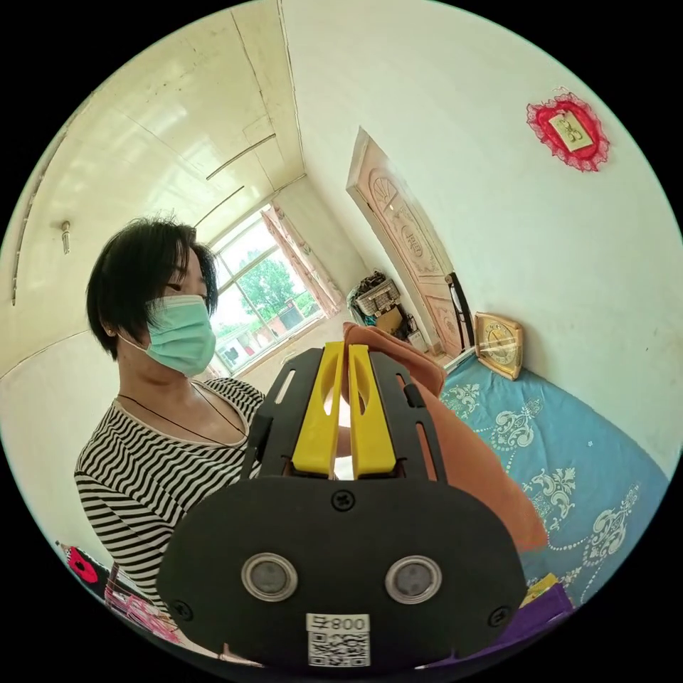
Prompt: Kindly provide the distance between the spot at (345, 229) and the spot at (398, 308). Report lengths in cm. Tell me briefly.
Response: The distance of the spot at (345, 229) from the spot at (398, 308) is about 157.4 centimeters.

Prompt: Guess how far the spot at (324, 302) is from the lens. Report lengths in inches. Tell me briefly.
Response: The distance from the camera to the spot at (324, 302) is 130.5 inches.

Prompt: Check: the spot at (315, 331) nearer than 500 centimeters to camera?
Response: yes

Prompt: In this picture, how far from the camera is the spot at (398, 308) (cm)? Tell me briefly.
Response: The spot at (398, 308) is at a depth of 284.2 centimeters.

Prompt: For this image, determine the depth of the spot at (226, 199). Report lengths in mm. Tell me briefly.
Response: The estimated depth of the spot at (226, 199) from the camera is 2159 millimeters.

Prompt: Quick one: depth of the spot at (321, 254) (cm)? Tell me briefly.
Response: Relative to the camera, the spot at (321, 254) sits at a depth of 313.1 centimeters.

